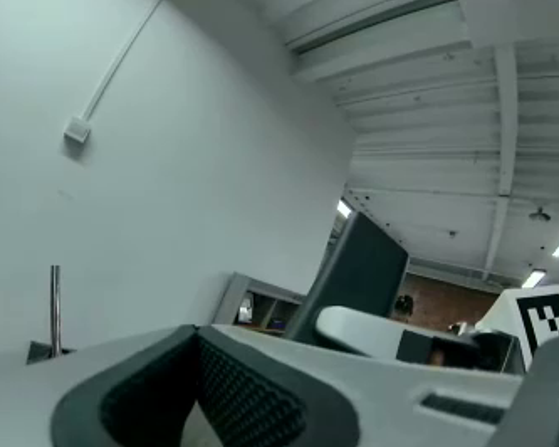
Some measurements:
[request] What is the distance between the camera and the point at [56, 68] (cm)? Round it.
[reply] approximately 65 cm
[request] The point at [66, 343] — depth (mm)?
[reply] approximately 821 mm
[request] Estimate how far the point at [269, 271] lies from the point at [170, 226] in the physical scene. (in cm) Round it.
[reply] approximately 82 cm
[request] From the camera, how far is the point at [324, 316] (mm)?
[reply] approximately 169 mm
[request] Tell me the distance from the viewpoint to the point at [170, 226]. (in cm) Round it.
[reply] approximately 115 cm
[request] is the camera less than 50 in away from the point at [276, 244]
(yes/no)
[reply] no
